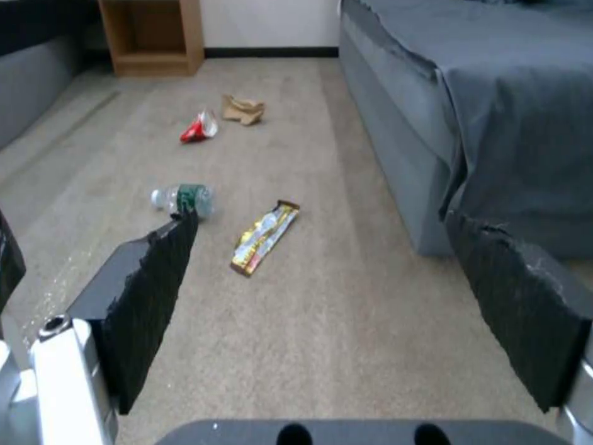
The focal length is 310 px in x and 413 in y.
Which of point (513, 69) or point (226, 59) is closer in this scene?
point (513, 69)

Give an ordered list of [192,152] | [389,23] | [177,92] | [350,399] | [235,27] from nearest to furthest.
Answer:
[350,399] → [389,23] → [192,152] → [177,92] → [235,27]

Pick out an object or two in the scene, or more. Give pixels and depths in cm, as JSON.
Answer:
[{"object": "bottle", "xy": [182, 198], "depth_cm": 70.9}]

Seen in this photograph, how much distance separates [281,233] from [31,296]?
492mm

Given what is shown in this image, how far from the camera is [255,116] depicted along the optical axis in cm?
114.1

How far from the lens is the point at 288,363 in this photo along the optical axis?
48.8 centimetres

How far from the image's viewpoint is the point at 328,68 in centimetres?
171.3

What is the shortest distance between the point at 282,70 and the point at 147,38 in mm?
789

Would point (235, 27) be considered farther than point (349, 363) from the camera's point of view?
Yes

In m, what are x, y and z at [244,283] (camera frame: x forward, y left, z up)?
(0.603, 0.102, -0.090)

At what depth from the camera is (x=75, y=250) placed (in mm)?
671

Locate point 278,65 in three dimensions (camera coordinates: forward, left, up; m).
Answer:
(1.733, 0.101, 0.665)

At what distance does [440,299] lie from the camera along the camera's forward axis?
57.5 centimetres

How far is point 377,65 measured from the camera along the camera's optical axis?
0.887 metres

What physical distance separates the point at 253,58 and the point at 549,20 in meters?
1.451

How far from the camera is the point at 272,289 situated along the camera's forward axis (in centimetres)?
59.3

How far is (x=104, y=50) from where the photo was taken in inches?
70.46

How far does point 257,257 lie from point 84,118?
3.302 ft
